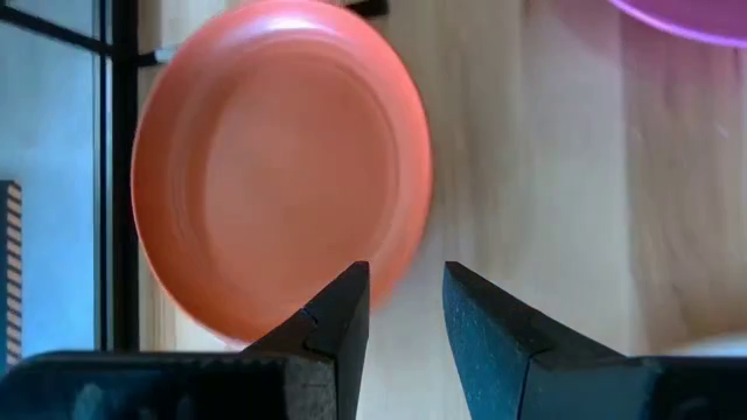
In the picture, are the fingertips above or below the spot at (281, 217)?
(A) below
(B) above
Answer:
(A)
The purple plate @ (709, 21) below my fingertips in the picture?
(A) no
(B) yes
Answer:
(A)
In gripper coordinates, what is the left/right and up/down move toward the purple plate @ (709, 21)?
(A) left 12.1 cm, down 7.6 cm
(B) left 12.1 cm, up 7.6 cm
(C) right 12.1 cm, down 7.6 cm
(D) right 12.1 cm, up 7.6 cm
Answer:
(D)
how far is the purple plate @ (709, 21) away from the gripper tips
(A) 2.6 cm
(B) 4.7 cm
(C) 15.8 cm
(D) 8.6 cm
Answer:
(C)
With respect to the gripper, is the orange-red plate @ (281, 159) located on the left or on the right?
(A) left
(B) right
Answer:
(A)
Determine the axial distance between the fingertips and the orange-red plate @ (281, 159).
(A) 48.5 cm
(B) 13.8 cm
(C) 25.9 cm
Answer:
(B)
